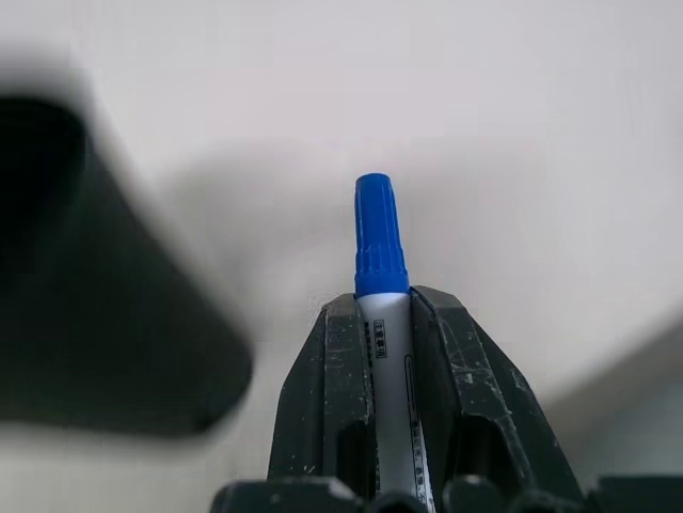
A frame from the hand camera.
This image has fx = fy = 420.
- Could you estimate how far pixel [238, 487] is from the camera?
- Approximately 4.9 centimeters.
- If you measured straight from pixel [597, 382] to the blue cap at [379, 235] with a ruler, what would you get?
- Best guess: 10.0 centimeters.
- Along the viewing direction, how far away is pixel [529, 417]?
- Looks like 6.1 centimeters.
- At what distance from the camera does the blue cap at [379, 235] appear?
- Roughly 10.3 centimeters from the viewpoint.
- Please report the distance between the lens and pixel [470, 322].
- That's 7.8 centimeters.
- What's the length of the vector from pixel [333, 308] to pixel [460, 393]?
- Straight line: 3.6 centimeters.
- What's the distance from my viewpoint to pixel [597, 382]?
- Approximately 14.3 centimeters.
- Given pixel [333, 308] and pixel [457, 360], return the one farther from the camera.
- Pixel [333, 308] is farther.
